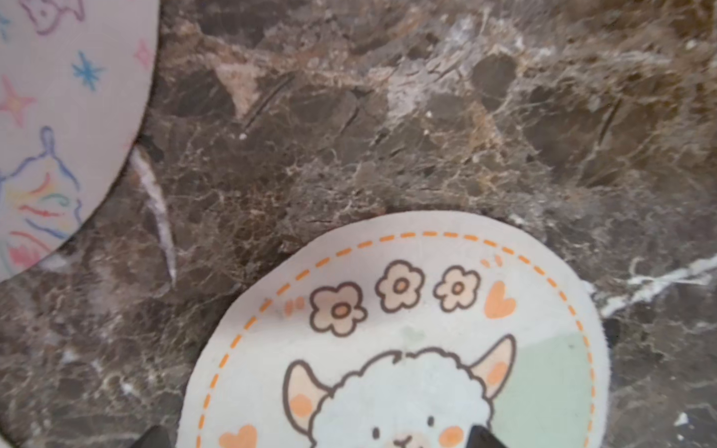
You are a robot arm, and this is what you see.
[request] Depth reading at the spot at pixel (367, 191)?
[reply] 4.6 inches
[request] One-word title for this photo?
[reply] Coasters
[request] Which is the more distant of the spot at pixel (0, 188) and the spot at pixel (544, 240)?
[reply] the spot at pixel (544, 240)
[request] farther from camera: the alpaca coaster at pixel (397, 394) or the spot at pixel (287, 38)?
[reply] the alpaca coaster at pixel (397, 394)
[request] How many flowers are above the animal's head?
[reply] Three flowers
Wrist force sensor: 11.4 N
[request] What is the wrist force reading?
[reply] The wrist force sensor reads 11.4 N.
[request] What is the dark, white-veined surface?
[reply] A marble-look surface
[request] camera to the spot at pixel (214, 168) distance pls
[reply] 4.1 inches
